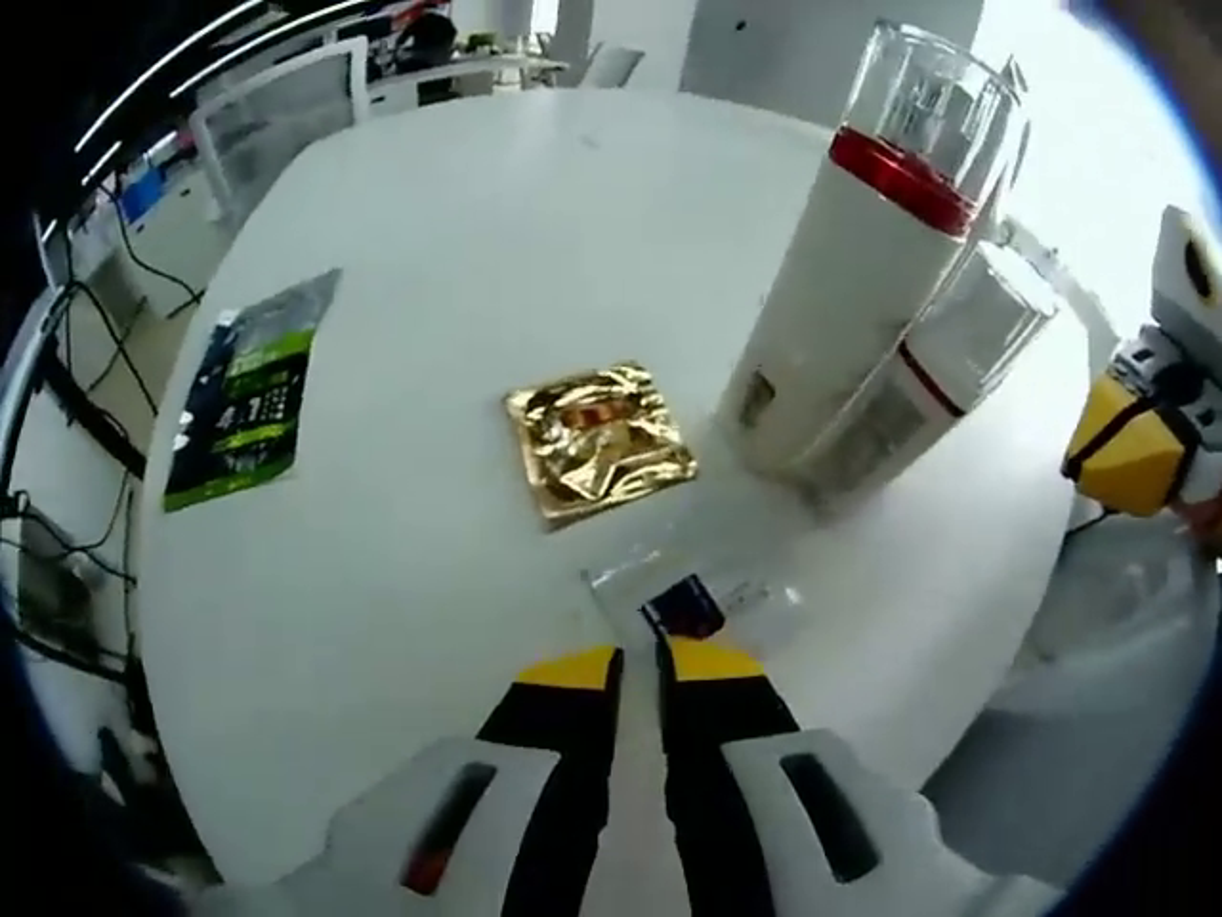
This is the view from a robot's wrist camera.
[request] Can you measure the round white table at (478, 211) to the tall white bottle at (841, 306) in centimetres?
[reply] 27.6 centimetres
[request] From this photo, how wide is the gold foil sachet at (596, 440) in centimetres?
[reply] 6.4 centimetres
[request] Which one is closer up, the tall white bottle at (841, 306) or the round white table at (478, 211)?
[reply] the tall white bottle
